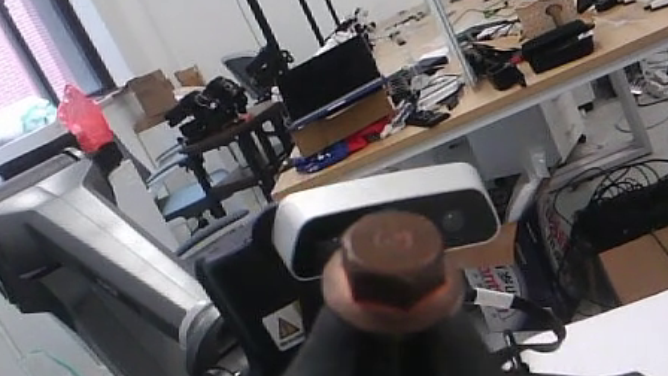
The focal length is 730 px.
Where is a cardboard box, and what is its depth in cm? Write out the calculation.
Position in the image: (330, 130)
Endpoints: (298, 145), (389, 101)
Apparent size = sqrt((389 - 298)**2 + (145 - 101)**2) = 101 px
True size ~ 27.7 cm
Distance = focal length * true size / apparent size = 730 * 27.7 / 101 = 200.2 cm
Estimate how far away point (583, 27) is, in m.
1.84
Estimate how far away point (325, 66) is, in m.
2.18
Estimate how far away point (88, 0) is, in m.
4.41
